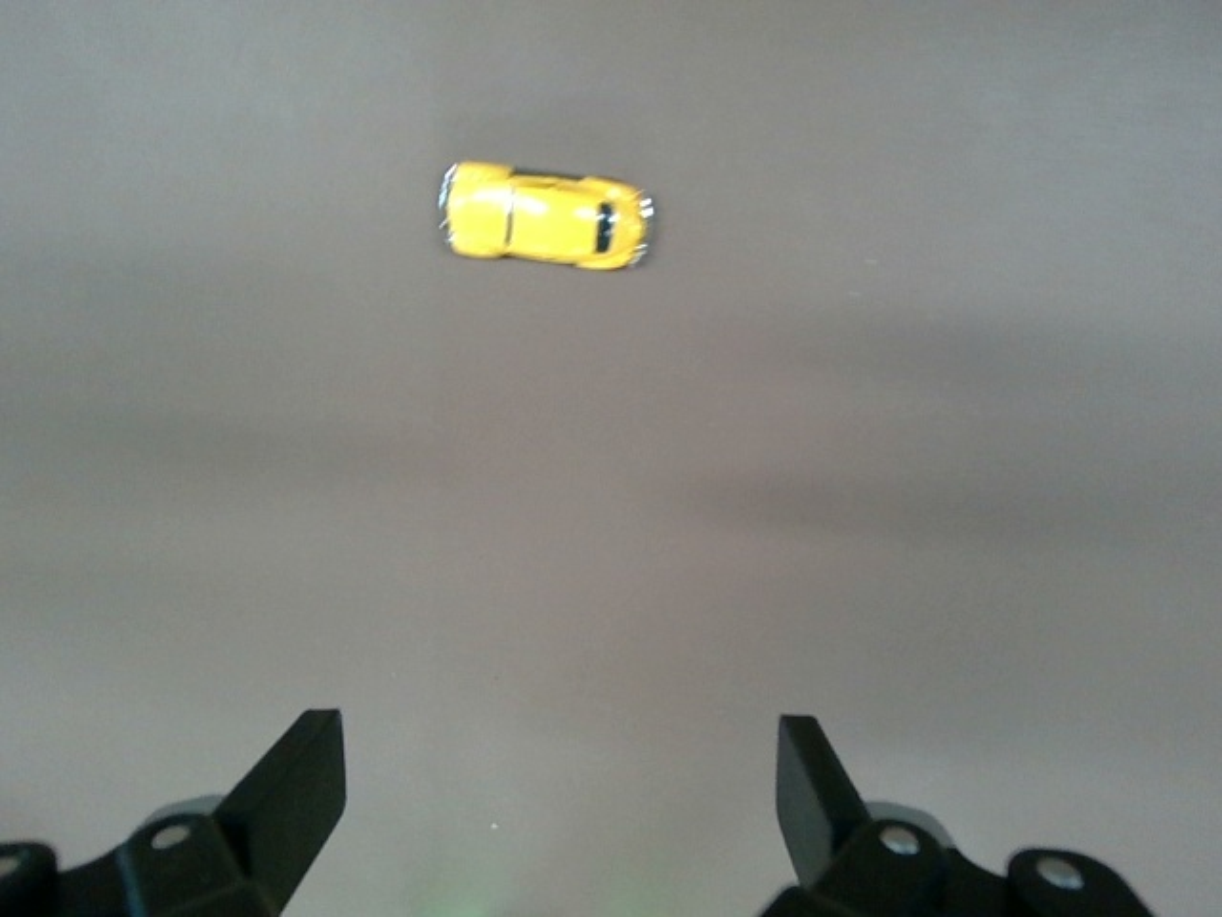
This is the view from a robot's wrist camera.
the yellow beetle car seen at (503, 211) size along longest axis (cm)	11.2
the yellow beetle car seen at (503, 211) est. width (cm)	4.4
the yellow beetle car seen at (503, 211) observed depth (cm)	38.0
